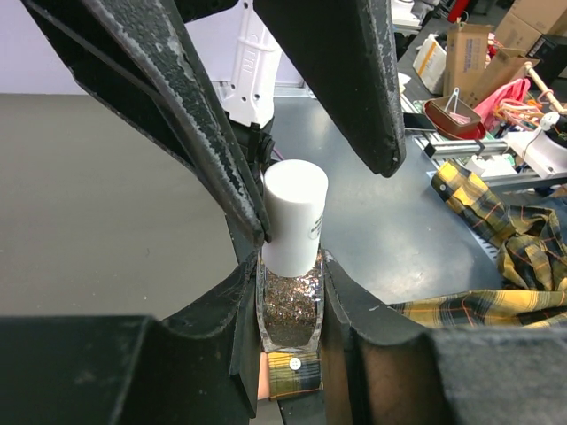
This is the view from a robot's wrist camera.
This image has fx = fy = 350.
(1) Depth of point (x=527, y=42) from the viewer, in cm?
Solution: 308.5 cm.
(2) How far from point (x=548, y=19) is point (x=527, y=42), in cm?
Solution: 20.2 cm.
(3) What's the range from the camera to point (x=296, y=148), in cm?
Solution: 72.7 cm.
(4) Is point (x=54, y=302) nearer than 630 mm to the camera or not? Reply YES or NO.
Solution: YES.
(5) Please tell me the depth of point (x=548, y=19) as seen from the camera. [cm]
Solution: 292.4 cm.
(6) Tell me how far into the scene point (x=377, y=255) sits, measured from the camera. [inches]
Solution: 23.4 in.
